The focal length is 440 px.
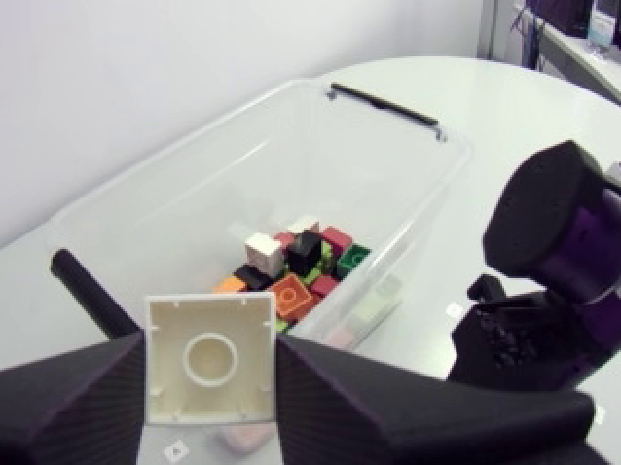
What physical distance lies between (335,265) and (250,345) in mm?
330

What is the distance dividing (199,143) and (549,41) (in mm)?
1321

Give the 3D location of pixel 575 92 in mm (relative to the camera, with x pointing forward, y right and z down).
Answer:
(819, 605, -294)

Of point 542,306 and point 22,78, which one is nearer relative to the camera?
point 542,306

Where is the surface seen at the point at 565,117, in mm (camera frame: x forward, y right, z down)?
(731, 504, -210)

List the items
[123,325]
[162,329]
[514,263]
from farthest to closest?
[123,325] > [514,263] > [162,329]

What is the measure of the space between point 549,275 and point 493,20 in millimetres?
895

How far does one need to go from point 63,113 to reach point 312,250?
1.206 feet

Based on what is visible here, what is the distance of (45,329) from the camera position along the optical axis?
15.68 inches

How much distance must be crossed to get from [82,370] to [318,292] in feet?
1.14

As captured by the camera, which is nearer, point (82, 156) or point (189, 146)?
point (189, 146)

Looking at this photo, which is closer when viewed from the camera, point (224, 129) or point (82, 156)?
point (224, 129)

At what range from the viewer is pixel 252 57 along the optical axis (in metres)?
0.69

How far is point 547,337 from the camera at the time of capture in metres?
0.20

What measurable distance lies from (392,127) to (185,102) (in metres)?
0.39

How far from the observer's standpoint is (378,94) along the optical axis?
760mm

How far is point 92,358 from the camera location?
69mm

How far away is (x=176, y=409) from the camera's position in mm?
97

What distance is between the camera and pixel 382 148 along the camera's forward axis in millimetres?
384

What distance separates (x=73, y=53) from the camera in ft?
1.50

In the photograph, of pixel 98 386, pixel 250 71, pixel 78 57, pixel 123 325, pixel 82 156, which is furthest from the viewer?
pixel 250 71

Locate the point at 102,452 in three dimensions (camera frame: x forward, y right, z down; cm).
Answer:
(5.9, -3.2, 3.6)

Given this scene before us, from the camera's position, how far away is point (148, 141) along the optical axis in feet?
2.02
